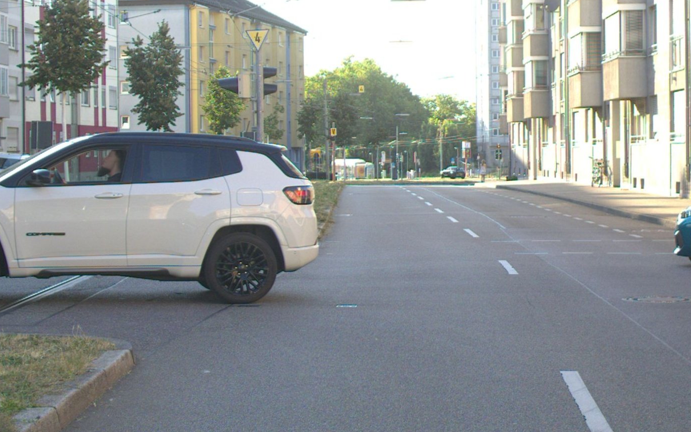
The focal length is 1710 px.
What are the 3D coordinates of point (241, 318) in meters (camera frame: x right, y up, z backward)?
(-0.91, -0.90, -15.15)

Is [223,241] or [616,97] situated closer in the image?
[223,241]

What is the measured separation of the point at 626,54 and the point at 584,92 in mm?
11183

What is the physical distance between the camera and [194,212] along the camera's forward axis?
16.5 meters

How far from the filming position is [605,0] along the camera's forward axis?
62741 mm

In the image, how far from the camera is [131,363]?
37.0 feet

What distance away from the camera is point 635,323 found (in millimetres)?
14959

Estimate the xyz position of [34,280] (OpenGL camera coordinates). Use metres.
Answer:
(-2.93, -0.60, -16.19)

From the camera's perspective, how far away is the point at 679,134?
165ft

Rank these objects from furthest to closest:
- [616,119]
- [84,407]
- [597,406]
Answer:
[616,119] → [597,406] → [84,407]

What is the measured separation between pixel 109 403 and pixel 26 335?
12.6 feet

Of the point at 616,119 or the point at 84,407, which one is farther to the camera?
the point at 616,119

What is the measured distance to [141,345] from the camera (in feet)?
40.7

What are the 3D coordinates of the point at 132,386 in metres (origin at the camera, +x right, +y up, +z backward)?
(-1.36, -1.08, -10.95)

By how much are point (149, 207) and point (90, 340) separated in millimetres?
3916

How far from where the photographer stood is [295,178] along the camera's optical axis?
54.9 feet

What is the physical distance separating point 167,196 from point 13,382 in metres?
6.35

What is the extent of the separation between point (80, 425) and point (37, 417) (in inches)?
15.9

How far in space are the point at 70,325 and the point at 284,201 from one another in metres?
2.95

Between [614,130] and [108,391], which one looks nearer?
[108,391]

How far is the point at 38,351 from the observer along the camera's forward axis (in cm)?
1211

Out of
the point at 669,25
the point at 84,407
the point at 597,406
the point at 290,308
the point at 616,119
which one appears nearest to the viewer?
the point at 84,407

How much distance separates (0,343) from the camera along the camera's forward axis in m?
12.8
